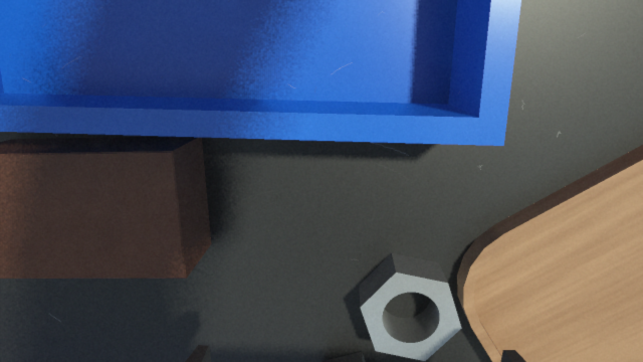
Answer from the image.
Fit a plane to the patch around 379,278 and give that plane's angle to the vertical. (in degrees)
0
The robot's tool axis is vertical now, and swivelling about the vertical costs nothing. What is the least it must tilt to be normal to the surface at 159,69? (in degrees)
0
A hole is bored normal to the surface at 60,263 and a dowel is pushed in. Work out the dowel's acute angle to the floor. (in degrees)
90
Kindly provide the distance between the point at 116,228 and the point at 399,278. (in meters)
0.115
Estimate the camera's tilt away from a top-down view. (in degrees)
15
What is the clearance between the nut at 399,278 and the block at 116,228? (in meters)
0.072
